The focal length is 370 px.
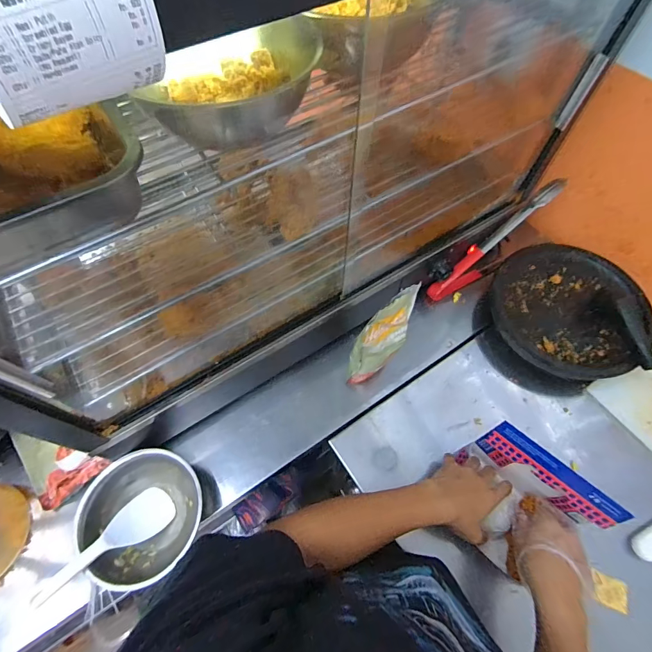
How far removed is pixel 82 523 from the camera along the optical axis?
1.749 feet

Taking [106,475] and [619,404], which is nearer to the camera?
[106,475]

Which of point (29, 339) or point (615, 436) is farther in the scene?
point (615, 436)

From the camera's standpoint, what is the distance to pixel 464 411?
2.187 feet

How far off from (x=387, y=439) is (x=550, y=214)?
62.9cm

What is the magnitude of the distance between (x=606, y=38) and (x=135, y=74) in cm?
61.6

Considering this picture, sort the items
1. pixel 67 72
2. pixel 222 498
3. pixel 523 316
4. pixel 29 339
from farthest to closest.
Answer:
pixel 523 316 > pixel 222 498 > pixel 29 339 > pixel 67 72

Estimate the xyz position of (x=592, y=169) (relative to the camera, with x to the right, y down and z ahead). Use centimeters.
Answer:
(52.4, -30.9, 72.6)

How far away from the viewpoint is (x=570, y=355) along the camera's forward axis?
0.659 metres

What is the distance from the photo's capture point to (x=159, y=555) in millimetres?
558

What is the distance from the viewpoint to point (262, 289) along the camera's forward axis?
23.26 inches

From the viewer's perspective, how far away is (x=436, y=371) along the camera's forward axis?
2.314 feet

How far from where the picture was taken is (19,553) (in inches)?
22.12

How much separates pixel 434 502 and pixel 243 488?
334 millimetres

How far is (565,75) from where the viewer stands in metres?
0.535

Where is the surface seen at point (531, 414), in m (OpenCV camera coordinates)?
(0.369, 0.158, 0.663)

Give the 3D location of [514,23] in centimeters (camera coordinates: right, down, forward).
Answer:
(28.3, -45.5, 55.5)

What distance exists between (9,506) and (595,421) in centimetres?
97.6

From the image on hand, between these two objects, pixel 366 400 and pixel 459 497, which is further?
pixel 366 400

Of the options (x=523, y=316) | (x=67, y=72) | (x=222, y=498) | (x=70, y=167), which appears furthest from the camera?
(x=523, y=316)

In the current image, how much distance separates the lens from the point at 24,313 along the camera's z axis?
17.34 inches

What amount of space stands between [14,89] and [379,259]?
0.552 metres

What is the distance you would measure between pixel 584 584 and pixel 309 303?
0.519 m
